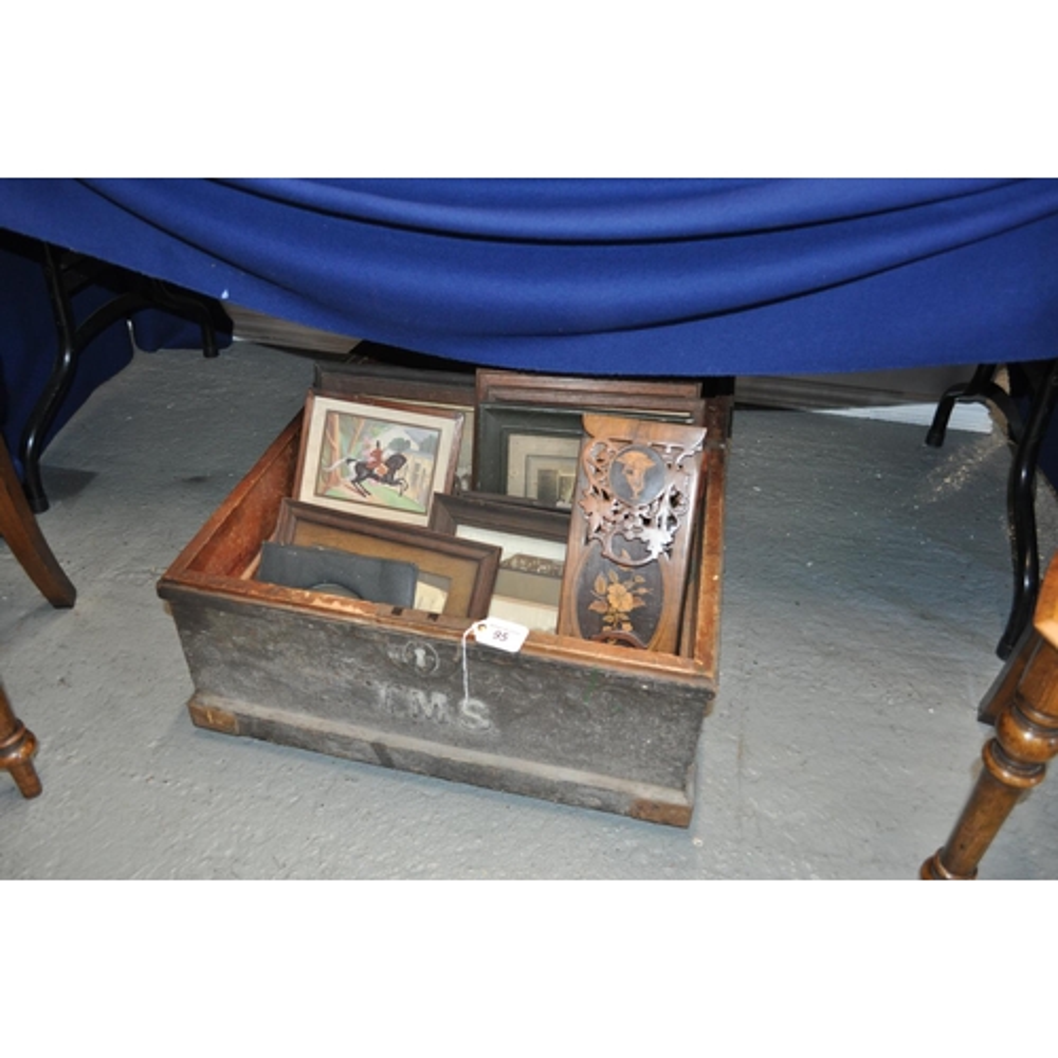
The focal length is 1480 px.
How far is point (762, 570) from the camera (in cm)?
216.0
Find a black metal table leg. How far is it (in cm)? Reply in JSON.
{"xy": [89, 331], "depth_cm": 231.1}
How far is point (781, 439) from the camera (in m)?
2.444
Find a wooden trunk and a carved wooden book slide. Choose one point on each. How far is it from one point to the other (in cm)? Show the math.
Wooden trunk: at (426, 682), depth: about 175.8 cm
Carved wooden book slide: at (631, 532), depth: about 183.7 cm
Offset across the image: about 30.6 cm
Depth offset = 183.7 - 175.8 = 7.9 cm
Straight-line distance = sqrt(offset across the image^2 + depth offset^2) = sqrt(30.6^2 + 7.9^2) = 31.6 cm
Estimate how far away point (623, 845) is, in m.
1.780
